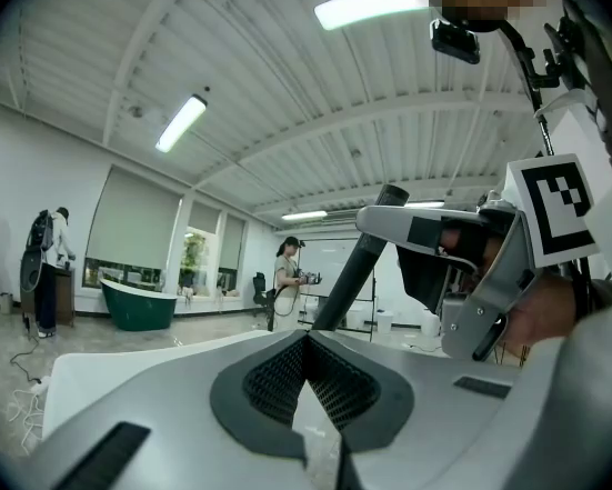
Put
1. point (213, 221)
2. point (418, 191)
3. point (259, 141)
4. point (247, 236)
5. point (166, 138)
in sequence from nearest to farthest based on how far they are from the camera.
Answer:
point (166, 138) → point (259, 141) → point (418, 191) → point (213, 221) → point (247, 236)

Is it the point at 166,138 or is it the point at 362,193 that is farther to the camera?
the point at 362,193

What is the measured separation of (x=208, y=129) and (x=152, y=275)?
2.73 meters

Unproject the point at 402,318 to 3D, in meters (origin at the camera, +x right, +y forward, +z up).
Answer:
(2.283, 3.453, -1.725)

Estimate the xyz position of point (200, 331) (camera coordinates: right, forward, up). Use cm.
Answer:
(-175.7, 233.2, -143.9)

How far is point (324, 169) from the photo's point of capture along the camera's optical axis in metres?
2.69

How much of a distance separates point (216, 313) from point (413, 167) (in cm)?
488.7

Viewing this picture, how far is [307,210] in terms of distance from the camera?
4217mm

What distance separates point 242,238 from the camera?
14.503ft

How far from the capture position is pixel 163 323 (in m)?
1.99

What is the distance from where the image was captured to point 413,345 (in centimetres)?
232.9

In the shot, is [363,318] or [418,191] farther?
[363,318]

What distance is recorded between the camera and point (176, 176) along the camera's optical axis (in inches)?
101.21

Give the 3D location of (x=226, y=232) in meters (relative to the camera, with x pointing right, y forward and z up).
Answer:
(-1.995, 3.955, 0.311)

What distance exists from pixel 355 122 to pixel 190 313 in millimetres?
4209

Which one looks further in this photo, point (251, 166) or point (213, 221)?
point (213, 221)

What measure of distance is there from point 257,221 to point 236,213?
28.87 inches

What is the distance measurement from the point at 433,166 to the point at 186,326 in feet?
16.13

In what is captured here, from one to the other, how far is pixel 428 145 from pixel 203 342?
10.479 ft

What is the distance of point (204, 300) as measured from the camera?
10.633 feet

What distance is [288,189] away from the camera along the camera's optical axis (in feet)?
11.20

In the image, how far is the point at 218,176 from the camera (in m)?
2.63

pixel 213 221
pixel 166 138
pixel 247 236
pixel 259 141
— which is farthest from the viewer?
pixel 247 236
